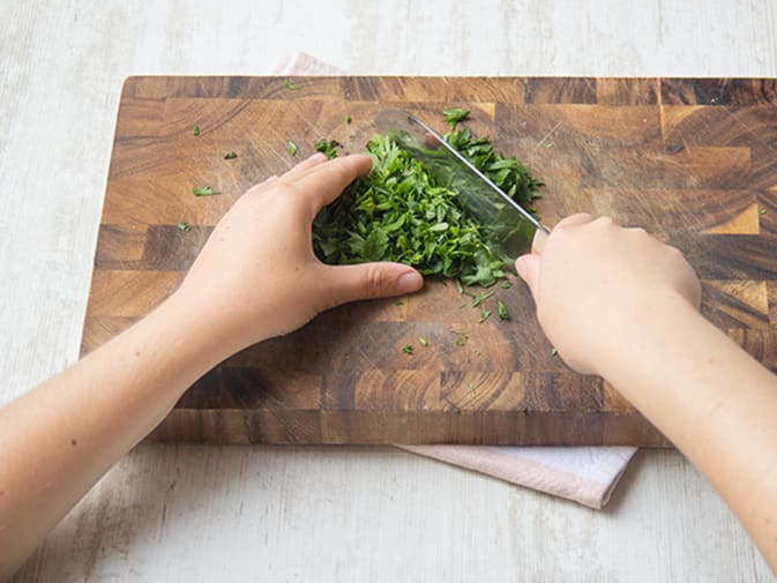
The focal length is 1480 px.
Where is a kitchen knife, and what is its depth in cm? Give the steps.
Location: (465, 184)
Edge pixels: (385, 110), (530, 246)
Size in the image = sqrt((530 - 385)^2 + (246 - 110)^2) = 199 px
Real size: about 11.9 cm
Distance = focal length * real size / size in the image = 1480 * 11.9 / 199 = 88.5 cm
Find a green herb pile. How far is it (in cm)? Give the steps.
Location: (417, 212)
Edge pixels: (313, 226), (537, 194)
Size in the image = sqrt((537 - 313)^2 + (226 - 194)^2) = 226 px
Real size: about 13.7 cm
Distance = focal length * real size / size in the image = 1480 * 13.7 / 226 = 89.7 cm
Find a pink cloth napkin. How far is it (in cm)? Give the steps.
Location: (516, 462)
Edge pixels: (277, 67), (592, 507)
Size in the image = sqrt((592 - 277)^2 + (507 - 67)^2) = 541 px
Real size: about 31.9 cm
Distance = focal length * real size / size in the image = 1480 * 31.9 / 541 = 87.3 cm
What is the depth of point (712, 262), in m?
0.89
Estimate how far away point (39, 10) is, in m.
1.05
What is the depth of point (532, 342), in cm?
87.1
